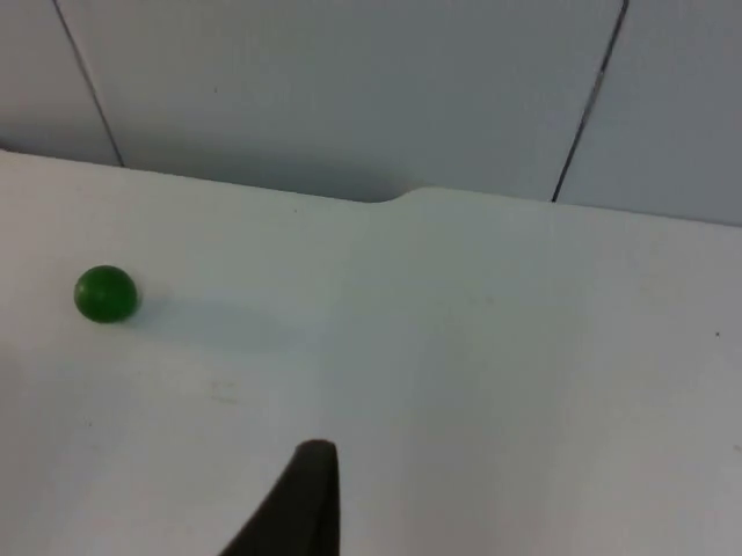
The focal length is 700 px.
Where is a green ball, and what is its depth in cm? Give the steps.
Position in the image: (107, 298)
Endpoints: (106, 265), (106, 322)
Apparent size = 322 - 265 = 57 px
Actual size ≈ 4.2 cm
Depth = focal length × actual size / apparent size = 700 × 4.2 / 57 = 51.6 cm
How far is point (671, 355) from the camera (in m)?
0.540
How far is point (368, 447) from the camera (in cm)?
49.3
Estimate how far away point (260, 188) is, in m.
0.627
